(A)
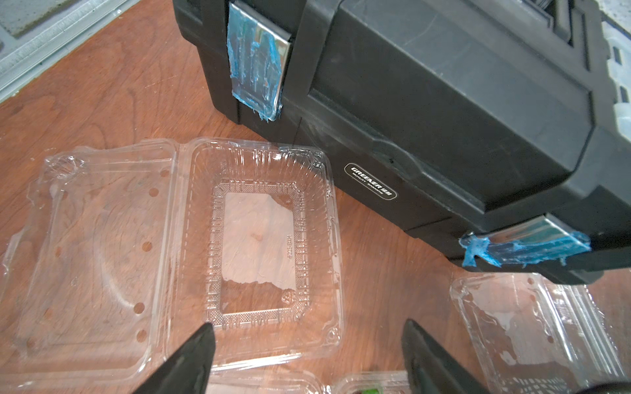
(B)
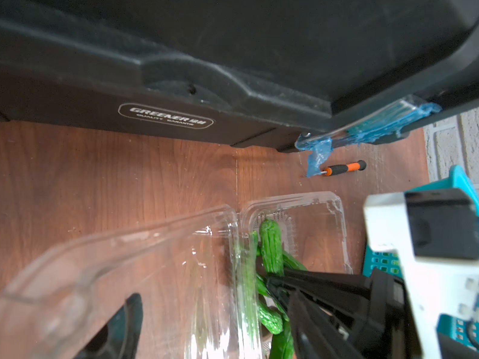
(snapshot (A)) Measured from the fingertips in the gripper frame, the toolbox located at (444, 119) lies 8.3 centimeters to the right, 6.8 centimeters up and 8.3 centimeters forward.
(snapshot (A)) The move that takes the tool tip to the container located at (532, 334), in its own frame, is 28.2 centimeters to the right, 18.2 centimeters down and 11.6 centimeters forward.
